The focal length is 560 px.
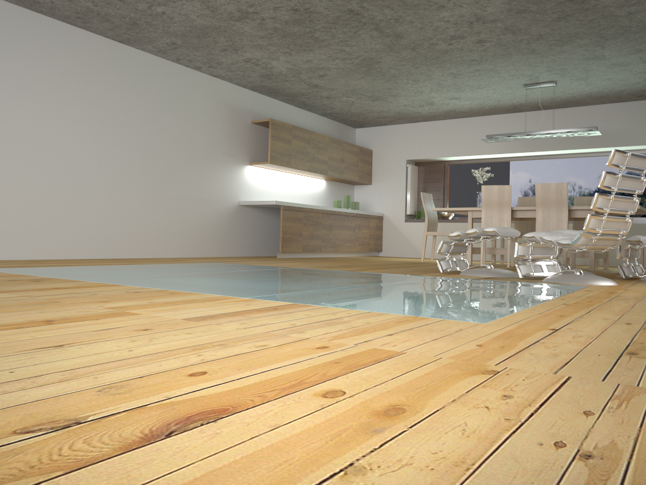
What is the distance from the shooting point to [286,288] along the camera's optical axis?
310 cm

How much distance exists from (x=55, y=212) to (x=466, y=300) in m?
4.58

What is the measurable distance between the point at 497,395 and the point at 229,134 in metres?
7.22

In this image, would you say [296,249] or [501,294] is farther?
[296,249]

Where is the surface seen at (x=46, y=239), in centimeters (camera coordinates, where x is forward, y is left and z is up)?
(566, 279, -13)

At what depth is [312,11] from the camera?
210 inches

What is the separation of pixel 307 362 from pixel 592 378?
612 millimetres

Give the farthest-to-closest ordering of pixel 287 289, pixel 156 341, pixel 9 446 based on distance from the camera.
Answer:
pixel 287 289, pixel 156 341, pixel 9 446

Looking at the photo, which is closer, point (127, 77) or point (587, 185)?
point (127, 77)

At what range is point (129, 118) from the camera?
21.2 ft

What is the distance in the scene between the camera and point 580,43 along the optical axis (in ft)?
19.6

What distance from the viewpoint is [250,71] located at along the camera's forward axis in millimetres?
7320

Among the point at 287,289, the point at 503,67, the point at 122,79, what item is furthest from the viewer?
the point at 503,67

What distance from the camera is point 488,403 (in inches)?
38.6

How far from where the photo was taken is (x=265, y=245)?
28.1ft

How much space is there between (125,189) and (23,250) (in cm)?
135

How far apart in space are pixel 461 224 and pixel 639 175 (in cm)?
278

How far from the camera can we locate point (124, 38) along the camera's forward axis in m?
6.22

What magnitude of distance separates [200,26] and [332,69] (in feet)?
6.33

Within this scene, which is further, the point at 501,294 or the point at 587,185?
the point at 587,185

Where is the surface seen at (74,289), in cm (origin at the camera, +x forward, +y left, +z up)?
(274, 122, -31)

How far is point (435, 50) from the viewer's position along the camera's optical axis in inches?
249

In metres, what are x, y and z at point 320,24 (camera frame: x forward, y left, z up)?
(5.65, 0.02, 2.03)
